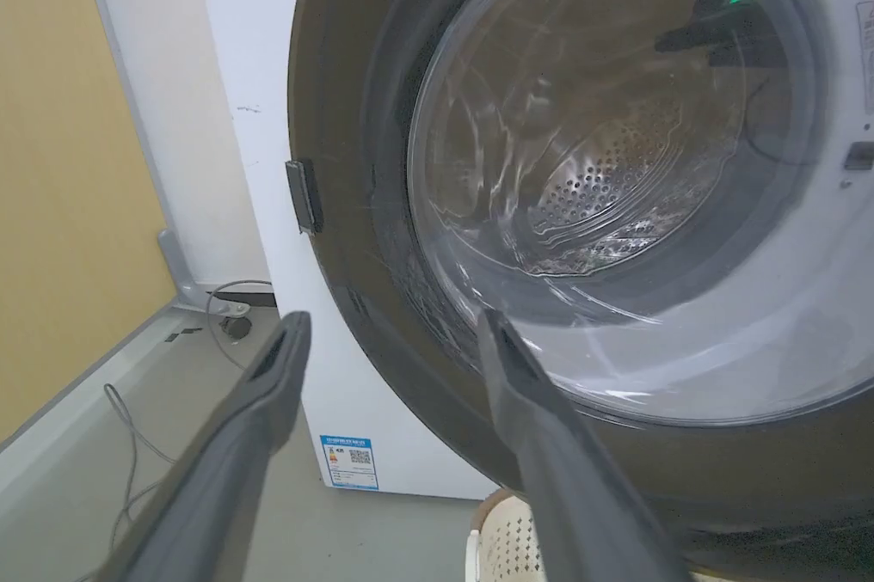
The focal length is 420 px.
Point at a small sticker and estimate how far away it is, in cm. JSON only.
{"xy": [350, 462], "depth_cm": 56.9}
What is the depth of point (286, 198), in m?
0.376
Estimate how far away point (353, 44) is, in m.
0.287
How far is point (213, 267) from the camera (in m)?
1.084
